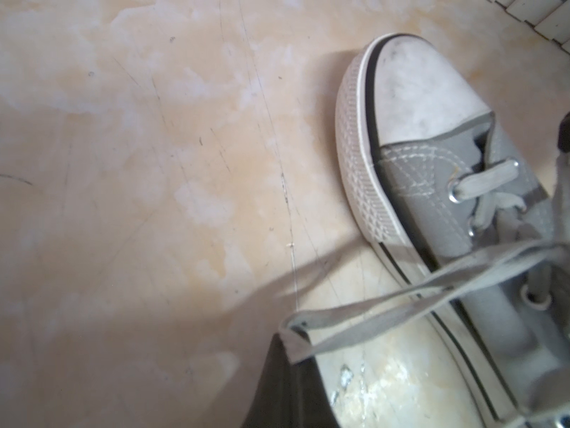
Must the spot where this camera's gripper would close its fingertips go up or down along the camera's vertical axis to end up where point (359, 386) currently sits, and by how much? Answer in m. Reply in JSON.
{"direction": "down", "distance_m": 0.020}

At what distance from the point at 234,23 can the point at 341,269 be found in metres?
0.140

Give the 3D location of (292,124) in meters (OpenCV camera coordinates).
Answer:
(0.004, -0.045, 0.128)

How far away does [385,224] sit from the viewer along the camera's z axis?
0.103m

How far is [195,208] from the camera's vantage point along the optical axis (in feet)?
0.348

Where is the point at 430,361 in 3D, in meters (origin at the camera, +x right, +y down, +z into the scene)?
(0.069, 0.065, 0.113)

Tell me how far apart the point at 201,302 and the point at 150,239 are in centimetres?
3.2

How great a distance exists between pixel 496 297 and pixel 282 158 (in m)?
0.102

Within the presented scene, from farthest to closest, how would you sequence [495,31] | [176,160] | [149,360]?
[495,31]
[176,160]
[149,360]

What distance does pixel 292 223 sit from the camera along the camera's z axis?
4.51 inches

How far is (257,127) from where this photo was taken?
12.3 cm

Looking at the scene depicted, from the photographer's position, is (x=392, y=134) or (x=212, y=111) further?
(x=212, y=111)

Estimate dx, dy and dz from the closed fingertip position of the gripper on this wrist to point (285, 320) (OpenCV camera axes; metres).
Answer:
(-0.001, -0.008, 0.004)

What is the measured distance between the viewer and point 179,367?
9.0cm

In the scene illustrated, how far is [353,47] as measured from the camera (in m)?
0.153

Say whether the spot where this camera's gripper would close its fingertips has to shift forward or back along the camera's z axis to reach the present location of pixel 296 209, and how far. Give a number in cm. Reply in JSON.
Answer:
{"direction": "forward", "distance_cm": 2.1}

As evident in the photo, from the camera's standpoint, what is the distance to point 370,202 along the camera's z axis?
10.5cm

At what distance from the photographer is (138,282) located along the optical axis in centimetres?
9.4

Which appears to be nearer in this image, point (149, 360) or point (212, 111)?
point (149, 360)

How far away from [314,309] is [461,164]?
8.1 cm

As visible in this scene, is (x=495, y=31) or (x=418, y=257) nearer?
(x=418, y=257)

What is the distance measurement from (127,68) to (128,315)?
0.105 m

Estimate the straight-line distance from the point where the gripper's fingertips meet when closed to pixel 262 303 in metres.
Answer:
0.019

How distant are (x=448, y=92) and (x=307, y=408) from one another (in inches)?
4.75

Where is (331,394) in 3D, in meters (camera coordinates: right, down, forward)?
(0.019, 0.070, 0.100)

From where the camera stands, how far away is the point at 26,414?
78 millimetres

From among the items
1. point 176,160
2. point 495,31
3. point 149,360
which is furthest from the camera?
point 495,31
